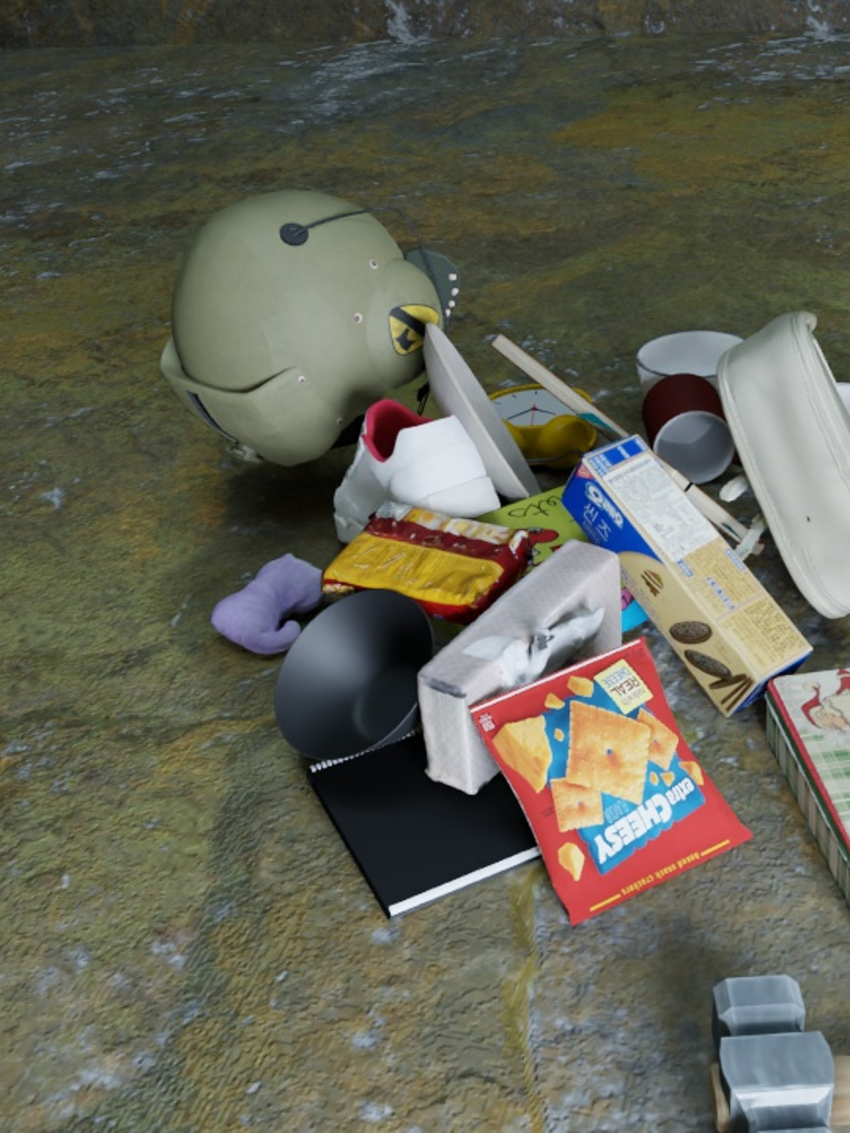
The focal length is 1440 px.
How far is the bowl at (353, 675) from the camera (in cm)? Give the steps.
Endpoints: (353, 592), (353, 756)
Physical size ≈ 11.0 cm
Size in pixels = 756 - 592 = 164 px
Distance from the camera = focal length * physical size / size in pixels = 1440 * 11.0 / 164 = 96.6 cm
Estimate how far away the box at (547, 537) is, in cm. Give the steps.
Endpoints: (533, 496), (624, 634)
Physical size ≈ 12.5 cm
Size in pixels = sqrt((624 - 533)^2 + (634 - 496)^2) = 165 px
Distance from the camera = focal length * physical size / size in pixels = 1440 * 12.5 / 165 = 109.1 cm
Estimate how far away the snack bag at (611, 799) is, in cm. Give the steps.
Endpoints: (558, 671), (662, 883)
Physical size ≈ 14.5 cm
Size in pixels = sqrt((662 - 558)^2 + (883 - 671)^2) = 236 px
Distance from the camera = focal length * physical size / size in pixels = 1440 * 14.5 / 236 = 88.5 cm
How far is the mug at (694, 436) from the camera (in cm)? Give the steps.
Endpoints: (691, 374), (691, 482)
Physical size ≈ 9.8 cm
Size in pixels = 482 - 374 = 108 px
Distance from the camera = focal length * physical size / size in pixels = 1440 * 9.8 / 108 = 130.7 cm
